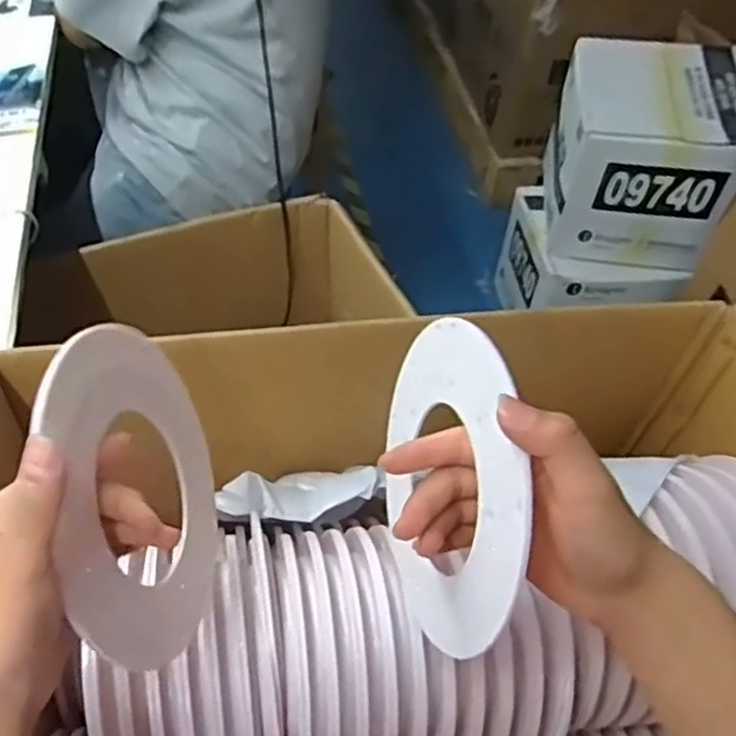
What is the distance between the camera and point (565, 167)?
1.59 metres

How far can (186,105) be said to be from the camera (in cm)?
114.2

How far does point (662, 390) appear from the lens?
69.8 centimetres

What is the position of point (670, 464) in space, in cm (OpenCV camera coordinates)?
(23.2, 8.2, 59.9)

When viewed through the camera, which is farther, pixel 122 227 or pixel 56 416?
pixel 122 227

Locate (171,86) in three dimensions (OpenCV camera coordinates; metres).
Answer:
(-0.300, -0.402, 1.138)

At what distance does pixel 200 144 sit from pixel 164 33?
15.4 cm

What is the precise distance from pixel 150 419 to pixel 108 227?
774mm

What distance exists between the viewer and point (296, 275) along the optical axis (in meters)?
1.12

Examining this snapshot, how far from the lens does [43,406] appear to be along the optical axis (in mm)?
325

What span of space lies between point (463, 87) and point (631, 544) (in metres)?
2.32

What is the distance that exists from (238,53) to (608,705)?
97.4cm

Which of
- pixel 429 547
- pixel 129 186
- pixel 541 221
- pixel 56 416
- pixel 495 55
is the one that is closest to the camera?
pixel 56 416

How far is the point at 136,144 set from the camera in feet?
3.68

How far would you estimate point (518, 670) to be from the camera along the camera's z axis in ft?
1.62

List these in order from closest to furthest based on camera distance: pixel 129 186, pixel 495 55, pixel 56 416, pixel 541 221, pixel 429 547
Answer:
pixel 56 416
pixel 429 547
pixel 129 186
pixel 541 221
pixel 495 55

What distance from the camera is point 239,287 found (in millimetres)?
1105

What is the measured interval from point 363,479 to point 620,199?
1.08 metres

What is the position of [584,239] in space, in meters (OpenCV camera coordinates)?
(0.412, -0.232, 1.583)

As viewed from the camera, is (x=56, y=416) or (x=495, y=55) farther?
(x=495, y=55)

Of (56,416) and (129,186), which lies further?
(129,186)

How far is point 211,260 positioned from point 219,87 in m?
0.25

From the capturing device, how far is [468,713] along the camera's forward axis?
1.604 ft
